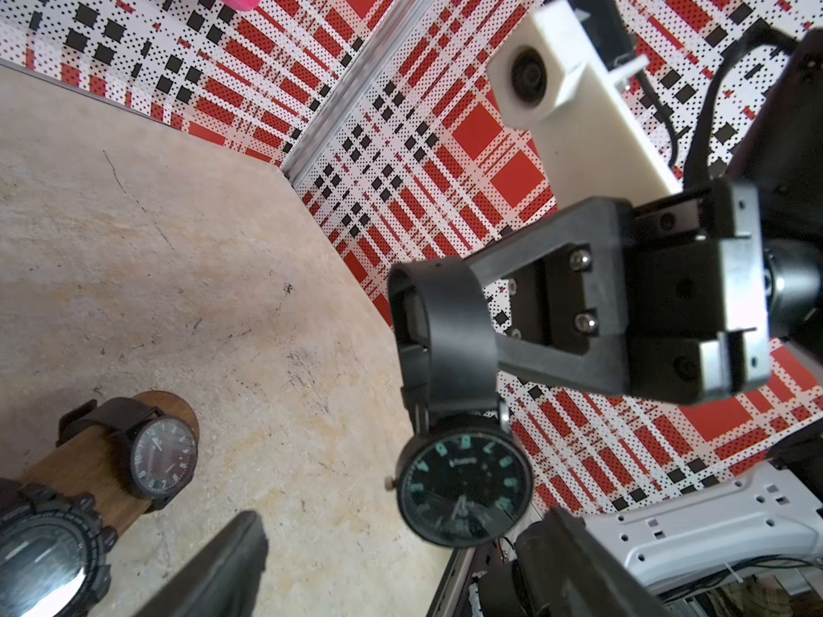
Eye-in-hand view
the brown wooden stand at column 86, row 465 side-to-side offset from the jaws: left 14.9 cm
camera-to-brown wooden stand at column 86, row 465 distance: 17.3 cm
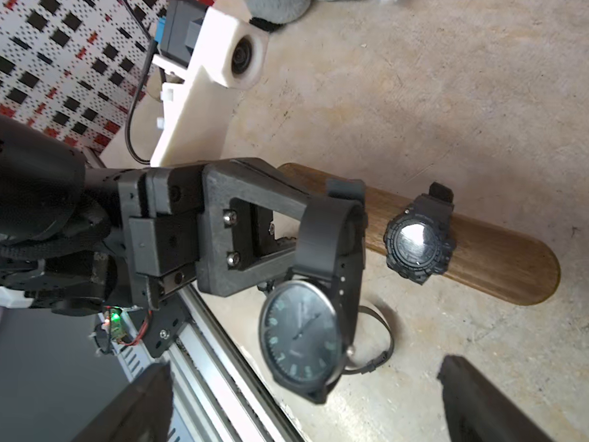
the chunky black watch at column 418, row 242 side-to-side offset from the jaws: right 9.0 cm
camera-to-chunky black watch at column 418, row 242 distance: 26.0 cm
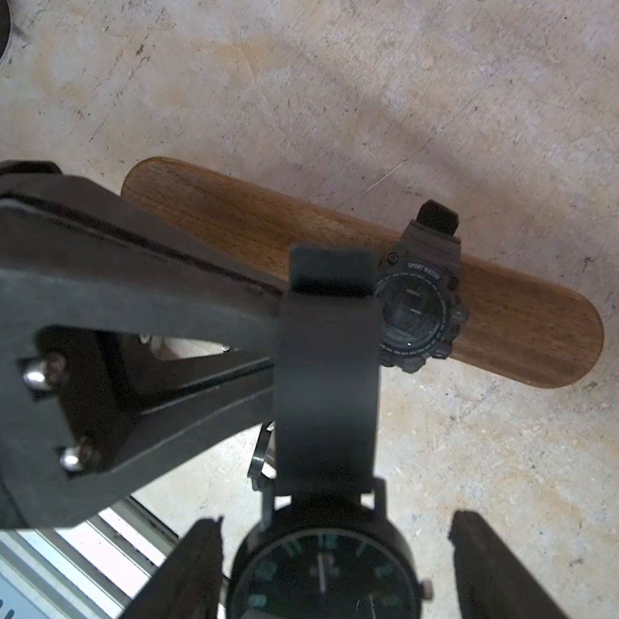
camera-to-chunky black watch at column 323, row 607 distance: 8.8 cm
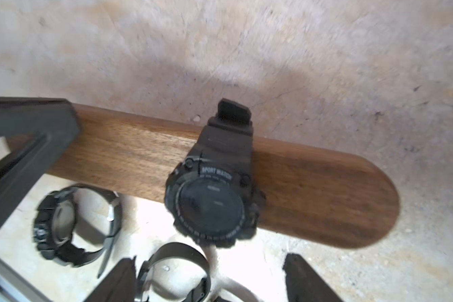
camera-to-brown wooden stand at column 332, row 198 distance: 12.2 cm
